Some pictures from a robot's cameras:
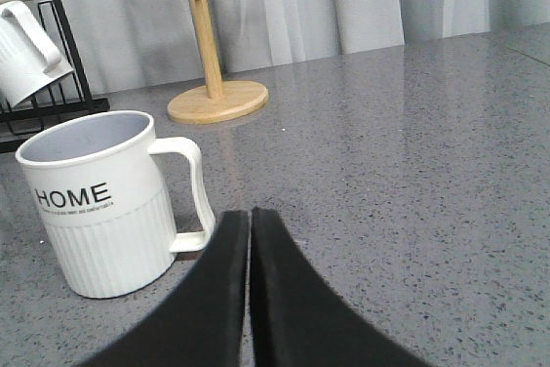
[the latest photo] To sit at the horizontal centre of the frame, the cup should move right.
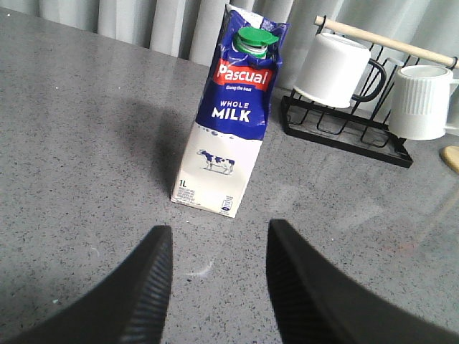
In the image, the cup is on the right.
